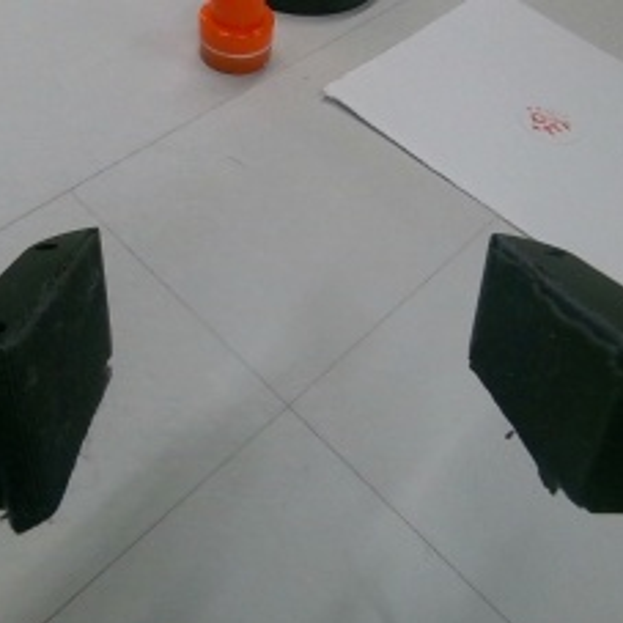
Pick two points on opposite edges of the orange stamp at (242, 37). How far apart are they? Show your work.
Physical size ≈ 2.4 cm
Opposite edges: (201, 37), (273, 37)
Apparent size = 273 − 201 = 72 px
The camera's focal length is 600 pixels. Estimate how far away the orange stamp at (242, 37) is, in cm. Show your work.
Distance from the camera = focal length × physical size ÷ apparent size = 600 × 2.4 ÷ 72 = 20.0 cm
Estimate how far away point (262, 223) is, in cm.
17.4
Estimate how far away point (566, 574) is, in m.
0.131
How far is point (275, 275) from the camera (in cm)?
16.5
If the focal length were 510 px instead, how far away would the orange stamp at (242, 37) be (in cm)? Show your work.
Distance from the camera = focal length × physical size ÷ apparent size = 510 × 2.4 ÷ 72 = 17.0 cm
